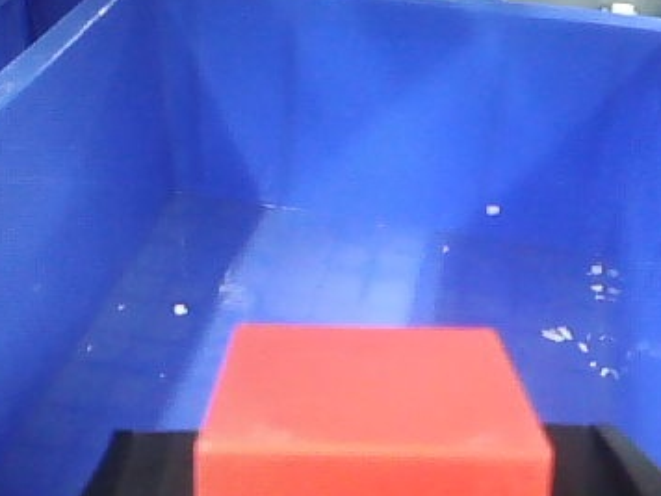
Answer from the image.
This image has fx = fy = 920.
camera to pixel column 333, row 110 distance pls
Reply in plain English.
Depth: 23.8 inches.
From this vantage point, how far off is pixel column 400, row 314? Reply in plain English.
22.3 inches, roughly.
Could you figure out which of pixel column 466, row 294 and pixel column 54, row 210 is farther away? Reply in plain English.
Pixel column 466, row 294.
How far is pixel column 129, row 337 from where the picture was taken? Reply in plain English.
Estimated at 21.3 inches.
